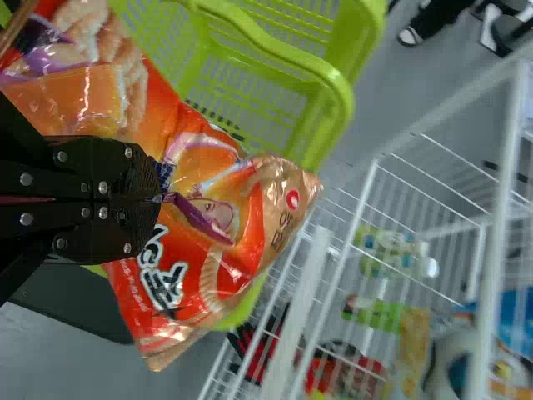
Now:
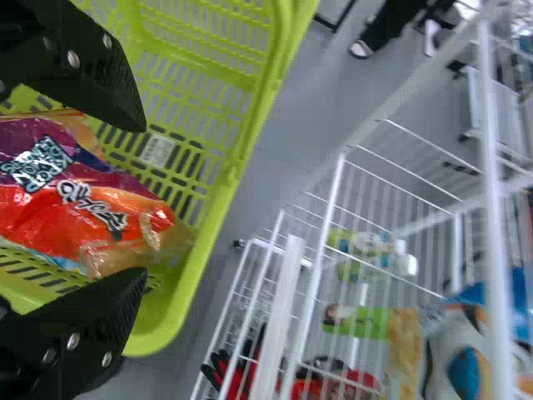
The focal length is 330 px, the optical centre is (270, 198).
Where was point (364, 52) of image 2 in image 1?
[413, 40]
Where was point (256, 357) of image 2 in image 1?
[278, 334]
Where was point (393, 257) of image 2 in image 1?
[415, 257]
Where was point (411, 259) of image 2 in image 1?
[432, 263]
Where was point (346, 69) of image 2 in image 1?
[393, 57]
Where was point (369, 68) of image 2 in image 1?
[416, 57]
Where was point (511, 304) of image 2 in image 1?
[514, 321]
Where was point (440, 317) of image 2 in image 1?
[448, 322]
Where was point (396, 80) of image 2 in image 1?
[444, 71]
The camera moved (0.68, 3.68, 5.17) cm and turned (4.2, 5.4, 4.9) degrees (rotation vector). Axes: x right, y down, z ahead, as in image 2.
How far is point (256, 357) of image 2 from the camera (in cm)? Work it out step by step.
Match in image 1: (278, 334)
Lens distortion: small
Corrected for the turn = (278, 334) rotated by (-4.2, -5.4, -4.9) degrees = (260, 363)
Disparity in y = 363 - 357 = 6 px, too small to triangulate
Depth by eye ≈ 70.3 cm
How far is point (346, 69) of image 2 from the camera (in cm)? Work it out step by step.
Match in image 1: (393, 57)
Lens distortion: small
Corrected for the turn = (393, 57) rotated by (-4.2, -5.4, -4.9) degrees = (345, 80)
Disparity in y = 80 - 69 = 11 px
Pixels from centre = 80 - 198 = -118 px
Depth = (focal length * move down - pixels from centre * move ahead) / disparity = (330 * 3.68 - (-118) * 5.17) / 11 = (1214.4 - (-610.06)) / 11 = 1824.46 / 11 = 165.9 cm
